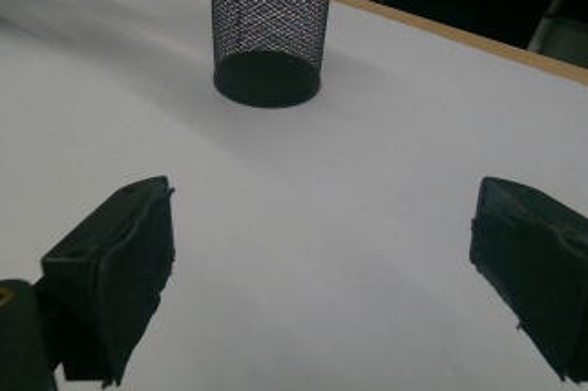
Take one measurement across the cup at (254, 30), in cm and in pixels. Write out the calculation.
True span: about 7.7 cm
Endpoints: (212, 30), (325, 30)
Span in pixels = 325 - 212 = 113 px
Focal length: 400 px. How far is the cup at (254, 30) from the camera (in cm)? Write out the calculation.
Depth = focal length * true span / span in pixels = 400 * 7.7 / 113 = 27.3 cm
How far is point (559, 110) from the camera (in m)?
0.310
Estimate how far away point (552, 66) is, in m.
0.422
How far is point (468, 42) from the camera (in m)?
0.450
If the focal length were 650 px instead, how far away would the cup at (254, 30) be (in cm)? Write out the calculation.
Depth = focal length * true span / span in pixels = 650 * 7.7 / 113 = 44.3 cm
